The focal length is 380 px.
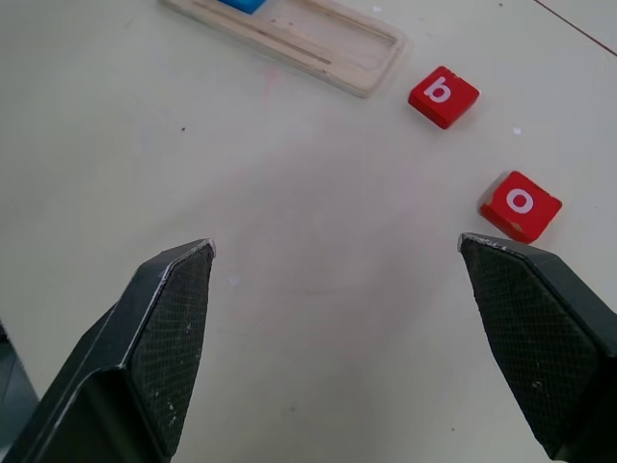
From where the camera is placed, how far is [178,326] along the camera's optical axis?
0.074 meters

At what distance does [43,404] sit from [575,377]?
8.1 cm

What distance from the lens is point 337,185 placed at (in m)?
0.202

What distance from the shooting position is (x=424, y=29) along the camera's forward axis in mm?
241

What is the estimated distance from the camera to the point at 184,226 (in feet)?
0.622

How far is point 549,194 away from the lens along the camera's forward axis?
0.192 metres

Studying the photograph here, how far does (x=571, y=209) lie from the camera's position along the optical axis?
192 millimetres

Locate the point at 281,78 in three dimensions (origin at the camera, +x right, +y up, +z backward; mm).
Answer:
(-14, 92, -229)

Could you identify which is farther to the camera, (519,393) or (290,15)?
(290,15)

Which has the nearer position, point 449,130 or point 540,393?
point 540,393

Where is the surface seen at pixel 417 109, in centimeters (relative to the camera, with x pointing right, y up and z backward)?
(6.6, 7.0, -21.9)

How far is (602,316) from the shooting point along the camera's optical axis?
0.061 metres

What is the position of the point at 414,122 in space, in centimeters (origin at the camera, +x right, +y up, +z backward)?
(6.3, 6.2, -21.6)

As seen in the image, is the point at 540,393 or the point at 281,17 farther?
the point at 281,17

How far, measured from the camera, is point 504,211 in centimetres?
18.8

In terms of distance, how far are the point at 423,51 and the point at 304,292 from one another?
17.0cm

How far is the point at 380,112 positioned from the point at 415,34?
0.066 meters

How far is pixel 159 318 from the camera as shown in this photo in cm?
6.6

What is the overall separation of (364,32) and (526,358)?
22.7cm

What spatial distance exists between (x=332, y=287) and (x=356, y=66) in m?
0.142
